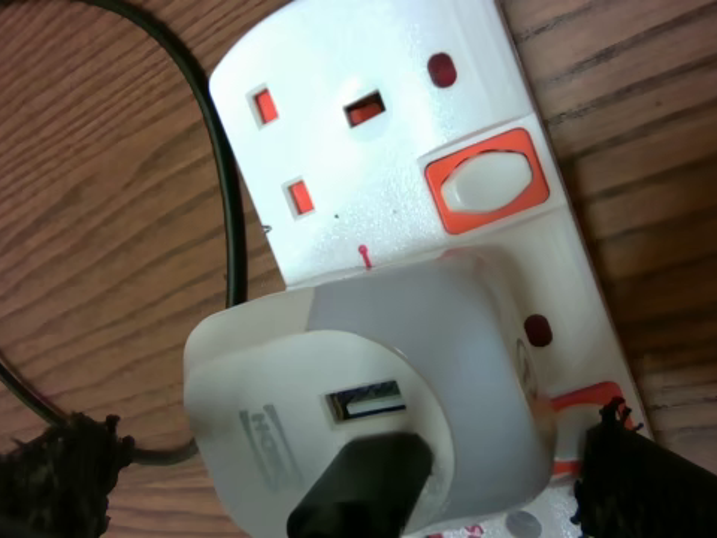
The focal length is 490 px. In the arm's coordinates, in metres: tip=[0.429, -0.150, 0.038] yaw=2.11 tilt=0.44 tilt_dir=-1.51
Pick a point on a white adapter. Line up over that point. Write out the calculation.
White adapter: at (381, 351)
Going straight down, the gripper lands at: (351, 444)
Error right in the picture ≈ 0.011 m
Error up in the picture ≈ 0.026 m
Picture right, in the arm's axes = (cos(yaw), sin(yaw)) = (cos(2.11), sin(2.11)) = (-0.513, 0.858)
Picture up, in the arm's axes = (-sin(yaw), cos(yaw)) = (-0.858, -0.513)
Move = error right × picture right + error up × picture up = 0.011 × (-0.513, 0.858) + 0.026 × (-0.858, -0.513) = (-0.028, -0.004) m
Goal = tip + move = (0.429, -0.150) + (-0.028, -0.004) = (0.401, -0.154) m
Length of the move = √((-0.028)² + (-0.004)²) = 0.028 m
Already lined up (within 0.02 m)? 0.028 ≥ 0.02, so no
